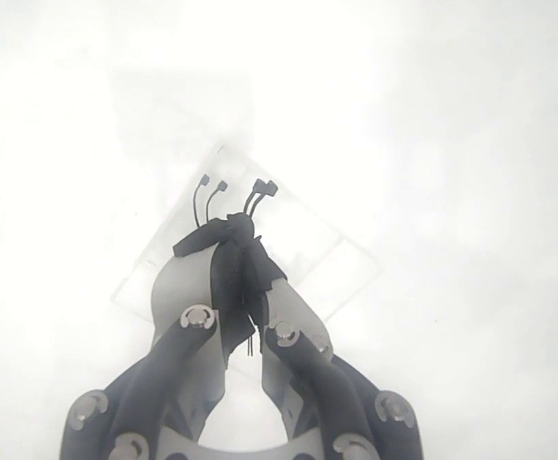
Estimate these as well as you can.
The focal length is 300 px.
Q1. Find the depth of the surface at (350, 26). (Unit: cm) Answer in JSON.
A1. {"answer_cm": 15.3}

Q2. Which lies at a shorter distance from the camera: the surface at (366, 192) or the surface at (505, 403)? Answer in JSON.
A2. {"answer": "surface at (366, 192)"}

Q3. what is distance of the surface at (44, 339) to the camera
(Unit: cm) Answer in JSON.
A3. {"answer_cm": 18.8}

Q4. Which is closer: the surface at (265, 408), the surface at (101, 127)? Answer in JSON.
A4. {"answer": "surface at (101, 127)"}

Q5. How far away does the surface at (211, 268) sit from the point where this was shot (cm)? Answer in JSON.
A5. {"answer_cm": 10.8}

